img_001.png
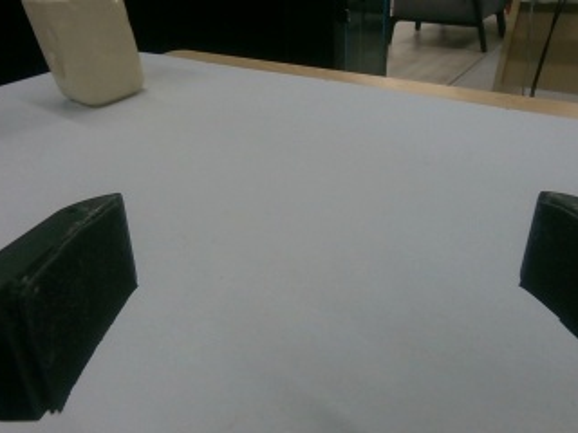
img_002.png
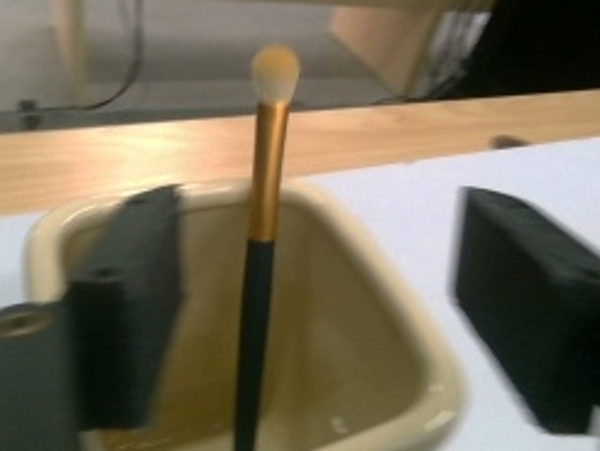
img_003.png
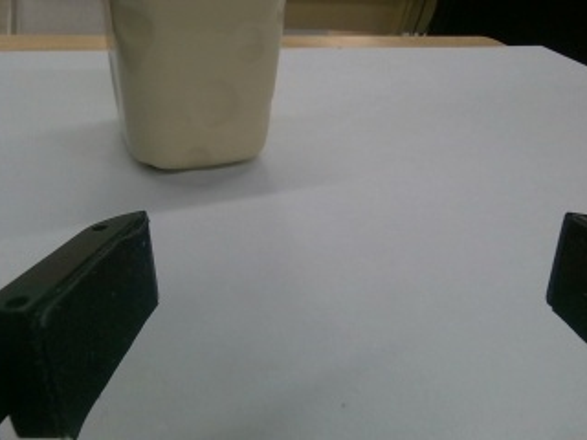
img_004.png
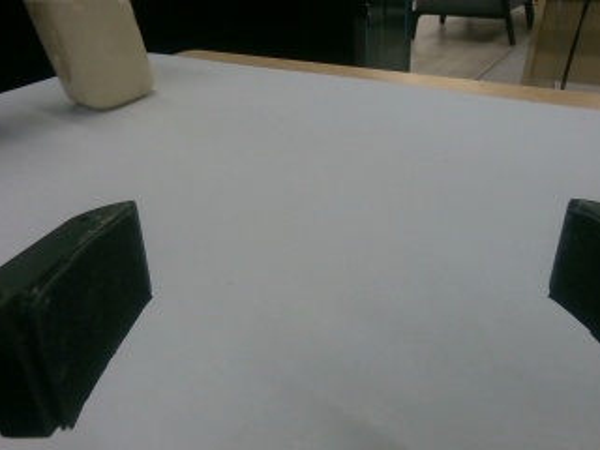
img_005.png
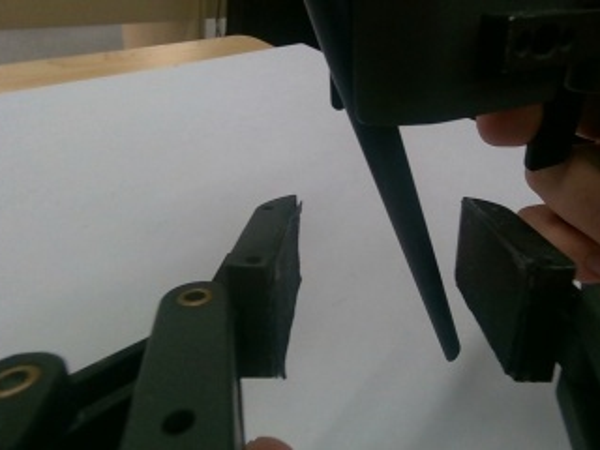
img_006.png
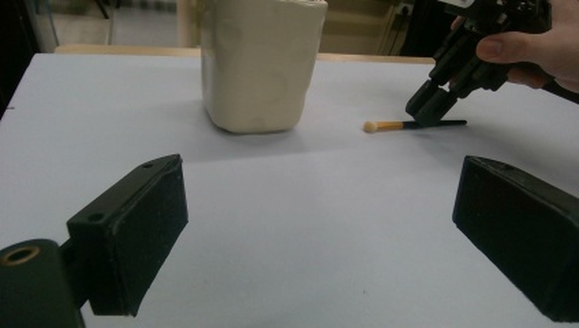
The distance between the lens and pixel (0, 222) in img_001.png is 27.4 centimetres.
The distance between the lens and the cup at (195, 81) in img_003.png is 19.8 centimetres.
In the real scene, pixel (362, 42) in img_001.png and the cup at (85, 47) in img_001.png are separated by 163.6 centimetres, point to point.
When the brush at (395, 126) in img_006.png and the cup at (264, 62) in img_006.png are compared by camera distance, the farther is the brush.
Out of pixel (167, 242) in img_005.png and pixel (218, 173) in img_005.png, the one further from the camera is pixel (218, 173) in img_005.png.
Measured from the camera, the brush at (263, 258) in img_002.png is 13.4 centimetres away.
